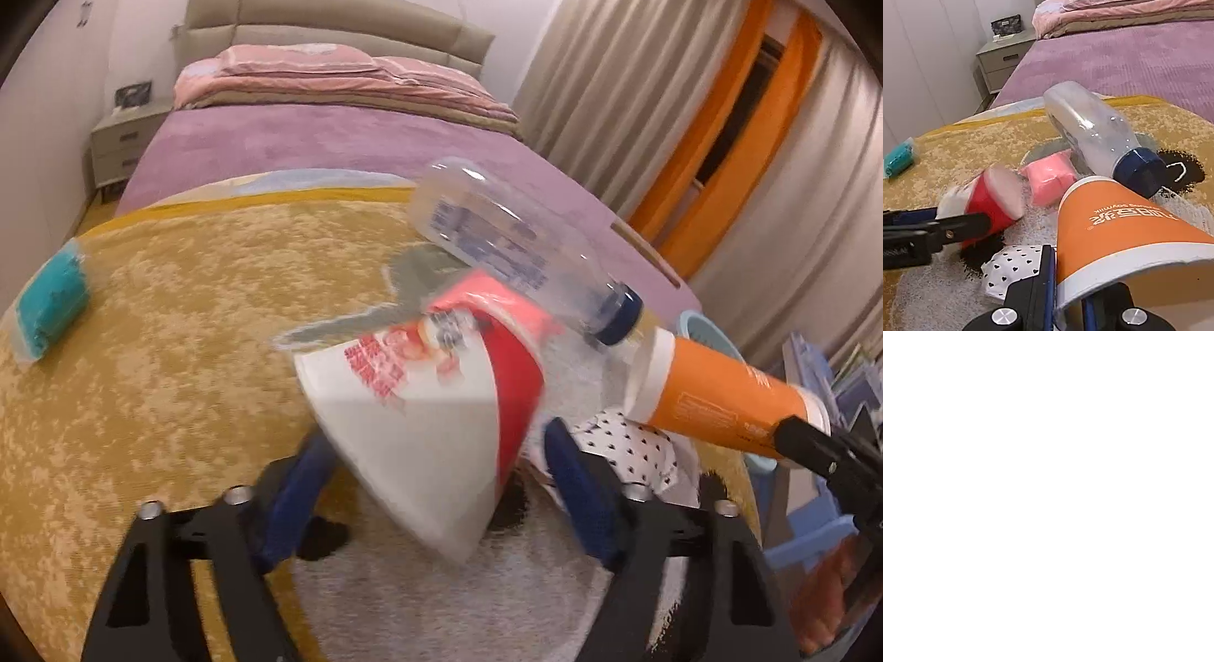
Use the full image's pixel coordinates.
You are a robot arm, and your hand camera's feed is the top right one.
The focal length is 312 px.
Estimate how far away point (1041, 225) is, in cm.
25.7
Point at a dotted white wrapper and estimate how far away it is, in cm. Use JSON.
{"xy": [1014, 263], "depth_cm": 21.1}
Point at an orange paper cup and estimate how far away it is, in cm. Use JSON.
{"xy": [1135, 238], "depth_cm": 10.3}
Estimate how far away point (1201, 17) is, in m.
1.26
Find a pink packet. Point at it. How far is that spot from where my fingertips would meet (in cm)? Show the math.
Where the fingertips would meet: at (1071, 268), depth ~ 12.9 cm
Pink packet: at (1049, 177), depth ~ 26.8 cm
Ahead = object depth - fingertip depth = 26.8 - 12.9 = 13.9 cm
Right of the fingertips ~ -1.8 cm
Down from the fingertips ~ -4.1 cm
Straight-line distance = sqrt(ahead**2 + right**2 + down**2) = sqrt(13.9**2 + (-1.8)**2 + (-4.1)**2) = 14.6 cm
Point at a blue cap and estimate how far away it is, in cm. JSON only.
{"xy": [1142, 171], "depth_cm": 22.1}
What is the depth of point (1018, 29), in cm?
214.4
